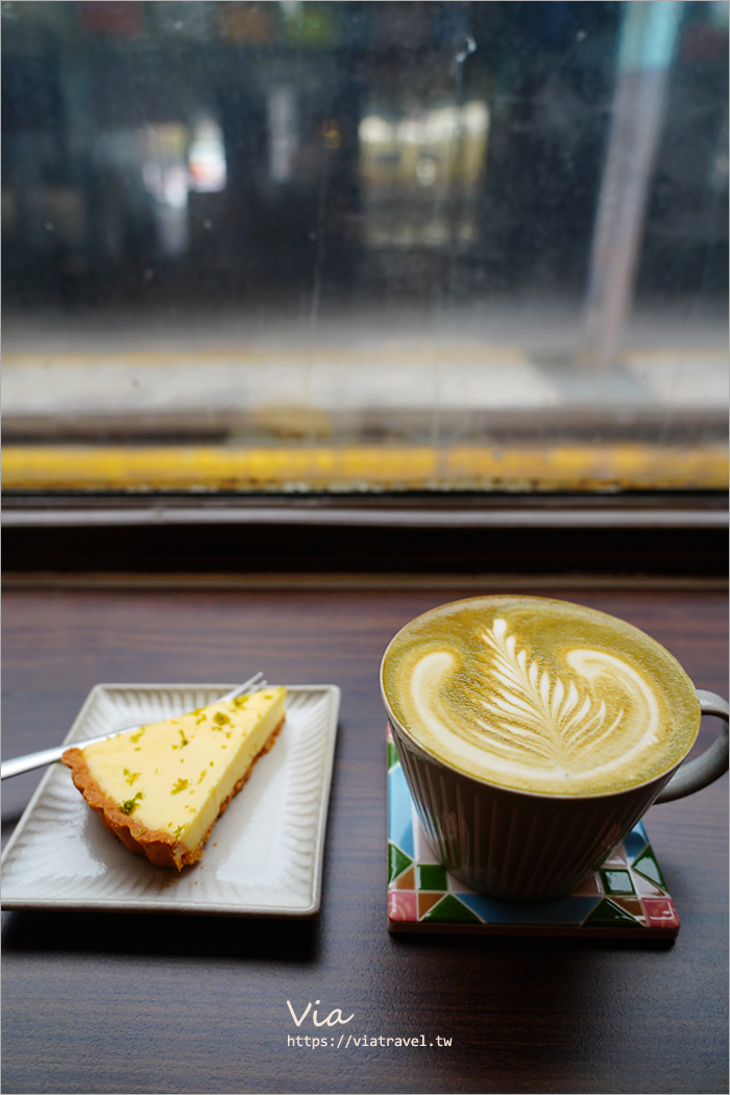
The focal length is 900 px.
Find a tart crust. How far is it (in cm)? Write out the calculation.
Pixel: (134, 829)
Edge pixels: (92, 809), (219, 816)
Size in pixels = √((219 - 92)² + (816 - 809)²) = 127 px
Real size ≈ 4.2 cm
Distance = focal length · real size / size in pixels = 900 · 4.2 / 127 = 29.8 cm
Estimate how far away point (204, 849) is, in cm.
30.2
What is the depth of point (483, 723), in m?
0.279
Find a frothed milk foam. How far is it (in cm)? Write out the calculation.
Pixel: (539, 696)
Edge pixels: (384, 664), (698, 726)
Size in pixels = √((698 - 384)² + (726 - 664)²) = 320 px
Real size ≈ 10.3 cm
Distance = focal length · real size / size in pixels = 900 · 10.3 / 320 = 29.0 cm
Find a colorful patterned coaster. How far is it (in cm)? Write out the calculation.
Pixel: (472, 911)
Edge pixels: (388, 866), (677, 916)
Size in pixels = √((677 - 388)² + (916 - 866)²) = 293 px
Real size ≈ 9.5 cm
Distance = focal length · real size / size in pixels = 900 · 9.5 / 293 = 29.2 cm
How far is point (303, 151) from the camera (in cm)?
43.2
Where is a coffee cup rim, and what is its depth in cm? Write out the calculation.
Pixel: (521, 791)
Edge pixels: (379, 679), (696, 736)
Size in pixels = √((696 - 379)² + (736 - 679)²) = 322 px
Real size ≈ 9.2 cm
Distance = focal length · real size / size in pixels = 900 · 9.2 / 322 = 25.7 cm
